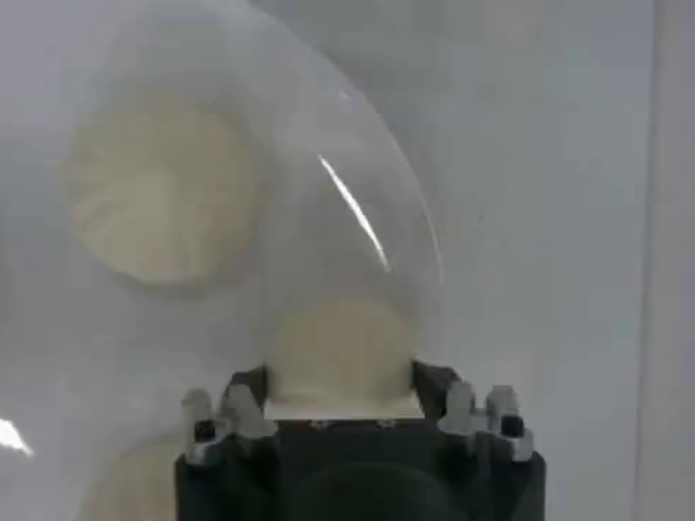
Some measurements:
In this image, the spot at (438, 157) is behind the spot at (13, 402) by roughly 8.0 cm.
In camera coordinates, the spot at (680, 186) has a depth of 33.2 cm.
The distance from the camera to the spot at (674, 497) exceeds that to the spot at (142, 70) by 13.3 cm.
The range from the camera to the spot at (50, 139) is 19.1 cm.
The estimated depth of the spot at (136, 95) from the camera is 20.1 cm.
